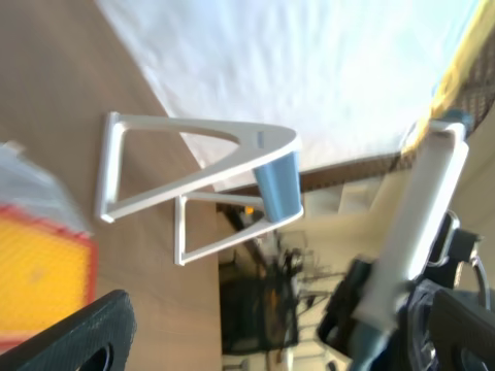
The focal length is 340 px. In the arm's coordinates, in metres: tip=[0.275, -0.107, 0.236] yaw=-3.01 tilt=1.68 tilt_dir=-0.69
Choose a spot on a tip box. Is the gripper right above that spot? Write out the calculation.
Tip box: at (18, 273)
Spot straight below the gripper: left of the image
Error right in the image ~ -0.039 m (measured parallel to the ground, though from here the point appears right of the landing spot)
Error up in the image ~ 0.126 m
Image right, in the arm's axes = (cos(yaw), sin(yaw)) = (cos(-3.01), sin(-3.01)) = (-0.991, -0.131)
Image up, in the arm's axes = (-sin(yaw), cos(yaw)) = (0.131, -0.991)
Move = error right * image right + error up * image up = -0.039 * (-0.991, -0.131) + 0.126 * (0.131, -0.991) = (0.055, -0.120) m
Goal = tip + move = (0.275, -0.107) + (0.055, -0.120) = (0.330, -0.227) m
Length of the move = sqrt(0.055**2 + (-0.120)**2) = 0.132 m
Lined up (within 0.02 m)? 0.132 >= 0.02, so no
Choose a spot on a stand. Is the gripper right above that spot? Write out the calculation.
Stand: at (213, 173)
Spot straight below the gripper: left of the image
Error right in the image ~ -0.162 m (measured parallel to the ground, though from here the point appears right of the landing spot)
Error up in the image ~ 0.312 m
Image right, in the arm's axes = (cos(yaw), sin(yaw)) = (cos(-3.01), sin(-3.01)) = (-0.991, -0.131)
Image up, in the arm's axes = (-sin(yaw), cos(yaw)) = (0.131, -0.991)
Move = error right * image right + error up * image up = -0.162 * (-0.991, -0.131) + 0.312 * (0.131, -0.991) = (0.201, -0.288) m
Goal = tip + move = (0.275, -0.107) + (0.201, -0.288) = (0.476, -0.395) m
Length of the move = sqrt(0.201**2 + (-0.288)**2) = 0.351 m
Lined up (within 0.02 m)? 0.351 >= 0.02, so no
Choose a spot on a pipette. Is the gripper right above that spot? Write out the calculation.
Pipette: at (411, 232)
Spot straight below the gripper: left of the image
Error right in the image ~ -0.033 m (measured parallel to the ground, though from here the point appears right of the landing spot)
Error up in the image ~ 0.154 m
Image right, in the arm's axes = (cos(yaw), sin(yaw)) = (cos(-3.01), sin(-3.01)) = (-0.991, -0.131)
Image up, in the arm's axes = (-sin(yaw), cos(yaw)) = (0.131, -0.991)
Move = error right * image right + error up * image up = -0.033 * (-0.991, -0.131) + 0.154 * (0.131, -0.991) = (0.053, -0.148) m
Goal = tip + move = (0.275, -0.107) + (0.053, -0.148) = (0.328, -0.255) m
Length of the move = sqrt(0.053**2 + (-0.148)**2) = 0.157 m
Lined up (within 0.02 m)? 0.157 >= 0.02, so no
